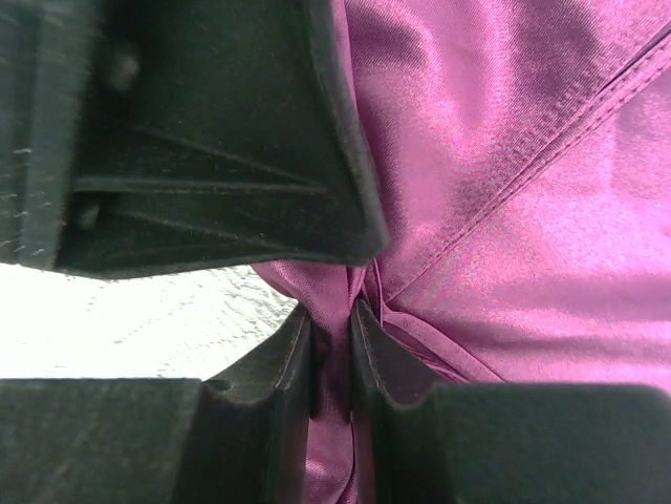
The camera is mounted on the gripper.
[request] I want the one farther from the camera, point [363, 311] or point [204, 99].
1) point [363, 311] 2) point [204, 99]
[reply] 1
[request] Depth of point [640, 256] from the viewer?
1) 13cm 2) 8cm
[reply] 1
[request] More than 20cm between the camera and point [549, 85]?
1) Yes 2) No
[reply] 2
[request] distance from camera to point [235, 313]?
1) 16cm 2) 8cm
[reply] 1
